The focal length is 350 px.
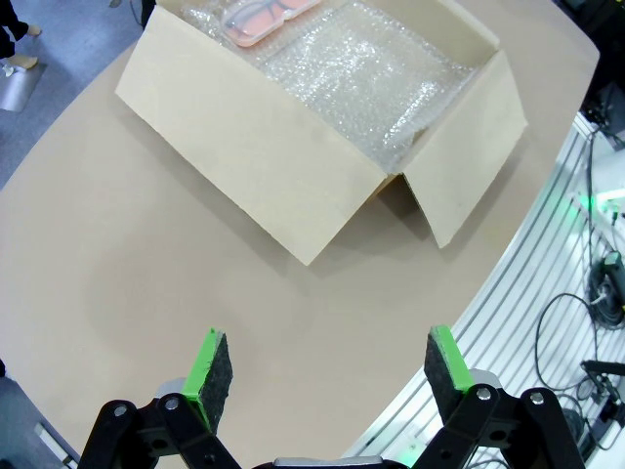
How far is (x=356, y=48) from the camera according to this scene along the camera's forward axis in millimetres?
438

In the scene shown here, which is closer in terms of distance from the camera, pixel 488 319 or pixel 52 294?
pixel 52 294

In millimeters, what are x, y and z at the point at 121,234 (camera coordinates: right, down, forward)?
(-231, -6, 387)

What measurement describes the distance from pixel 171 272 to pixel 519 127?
0.488m

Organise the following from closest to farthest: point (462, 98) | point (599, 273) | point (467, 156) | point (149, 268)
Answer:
point (462, 98), point (467, 156), point (149, 268), point (599, 273)

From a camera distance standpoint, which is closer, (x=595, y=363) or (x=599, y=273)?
(x=595, y=363)

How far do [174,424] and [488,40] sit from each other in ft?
1.623

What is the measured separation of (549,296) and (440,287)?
0.359m

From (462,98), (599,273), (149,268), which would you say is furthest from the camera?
(599,273)

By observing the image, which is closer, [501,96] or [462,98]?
[462,98]

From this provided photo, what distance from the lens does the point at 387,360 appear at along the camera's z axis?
396 mm

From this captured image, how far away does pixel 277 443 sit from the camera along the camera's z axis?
0.370 m

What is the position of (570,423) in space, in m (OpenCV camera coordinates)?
(0.548, 0.389, 0.530)

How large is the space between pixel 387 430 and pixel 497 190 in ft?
1.357

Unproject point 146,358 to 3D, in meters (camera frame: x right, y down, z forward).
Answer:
(-0.195, 0.139, 0.371)

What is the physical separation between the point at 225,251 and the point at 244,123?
14.5 centimetres

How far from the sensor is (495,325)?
1.855 feet

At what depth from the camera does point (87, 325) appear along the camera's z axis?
0.367 metres

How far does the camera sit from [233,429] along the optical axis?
0.368 meters

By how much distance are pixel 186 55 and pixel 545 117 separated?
540mm

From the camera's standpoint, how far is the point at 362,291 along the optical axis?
40.5 cm

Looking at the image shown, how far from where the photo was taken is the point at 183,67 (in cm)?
34.4

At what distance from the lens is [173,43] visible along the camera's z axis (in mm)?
338
